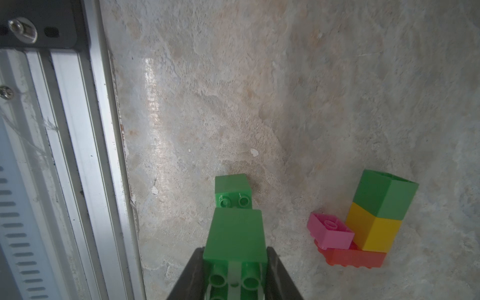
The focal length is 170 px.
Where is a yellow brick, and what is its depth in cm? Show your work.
Pixel: (375, 230)
Endpoints: (362, 249), (375, 216)
Size in pixels = sqrt((375 - 362)^2 + (249 - 216)^2) = 35 px
Actual size: about 3.7 cm
Distance = focal length * actual size / size in pixels = 170 * 3.7 / 35 = 18.0 cm
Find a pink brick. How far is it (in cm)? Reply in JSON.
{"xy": [332, 234], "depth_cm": 17.4}
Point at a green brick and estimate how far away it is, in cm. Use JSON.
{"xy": [385, 193], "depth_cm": 16.6}
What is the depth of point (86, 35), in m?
0.141
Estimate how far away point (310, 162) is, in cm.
18.8
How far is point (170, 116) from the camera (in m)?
0.163
